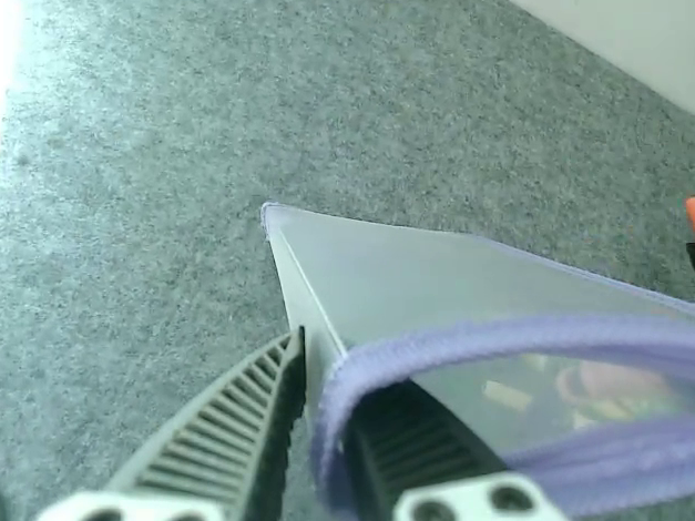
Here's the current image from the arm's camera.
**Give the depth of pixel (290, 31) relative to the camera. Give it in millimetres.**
366 millimetres.

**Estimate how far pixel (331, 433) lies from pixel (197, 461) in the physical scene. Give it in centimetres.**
3 centimetres.

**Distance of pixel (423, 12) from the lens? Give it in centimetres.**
41 centimetres.

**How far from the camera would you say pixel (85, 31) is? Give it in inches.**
13 inches.

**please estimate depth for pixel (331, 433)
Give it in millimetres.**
105 millimetres.

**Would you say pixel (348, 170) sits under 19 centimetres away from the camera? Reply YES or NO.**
NO.

